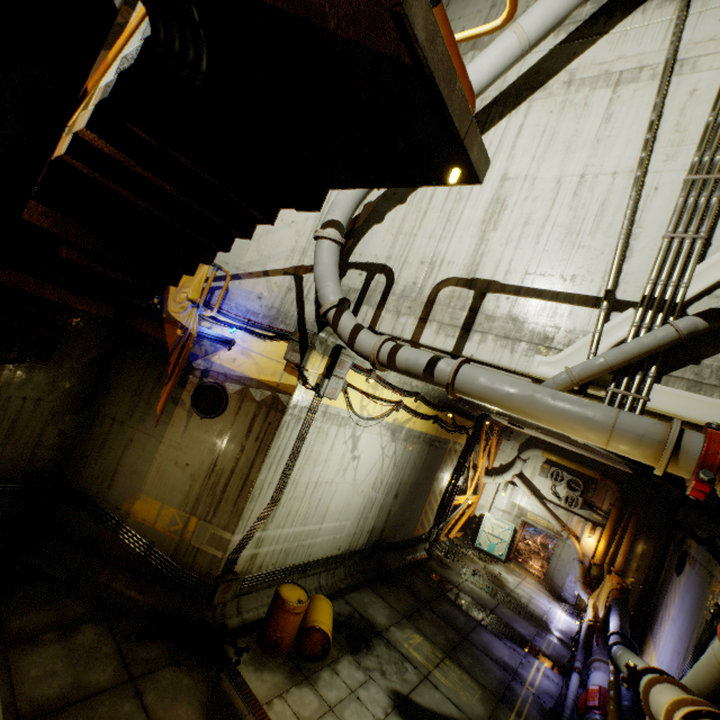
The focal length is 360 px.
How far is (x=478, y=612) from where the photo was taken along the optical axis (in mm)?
13320

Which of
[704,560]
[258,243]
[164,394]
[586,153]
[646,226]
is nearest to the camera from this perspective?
[646,226]

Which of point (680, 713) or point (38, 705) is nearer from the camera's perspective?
point (680, 713)

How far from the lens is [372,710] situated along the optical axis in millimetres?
7492

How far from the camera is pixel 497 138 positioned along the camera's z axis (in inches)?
267

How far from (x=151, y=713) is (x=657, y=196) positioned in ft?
36.0

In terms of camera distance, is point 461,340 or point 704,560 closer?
point 461,340

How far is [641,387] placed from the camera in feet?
14.6

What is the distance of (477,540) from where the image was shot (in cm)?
2031

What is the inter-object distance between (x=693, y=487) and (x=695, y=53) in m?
6.19

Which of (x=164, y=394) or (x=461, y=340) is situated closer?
(x=461, y=340)

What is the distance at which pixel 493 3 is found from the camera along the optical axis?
7820 mm

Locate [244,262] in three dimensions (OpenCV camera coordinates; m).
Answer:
(-2.67, -2.25, 8.33)

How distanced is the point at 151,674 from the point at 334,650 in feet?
13.4

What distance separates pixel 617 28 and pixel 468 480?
59.2 feet

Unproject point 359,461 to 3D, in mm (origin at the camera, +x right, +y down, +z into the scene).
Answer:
(-17, 3065, 10836)

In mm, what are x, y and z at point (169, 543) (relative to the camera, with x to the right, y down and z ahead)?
(-4196, 4048, 7922)

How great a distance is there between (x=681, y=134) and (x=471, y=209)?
2.95 meters

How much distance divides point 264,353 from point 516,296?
532cm

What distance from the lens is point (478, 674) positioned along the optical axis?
9938 mm

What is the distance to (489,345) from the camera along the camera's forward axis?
18.9 ft

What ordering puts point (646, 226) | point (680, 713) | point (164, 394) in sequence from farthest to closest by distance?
point (164, 394) > point (646, 226) > point (680, 713)

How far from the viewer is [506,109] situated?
6848 millimetres
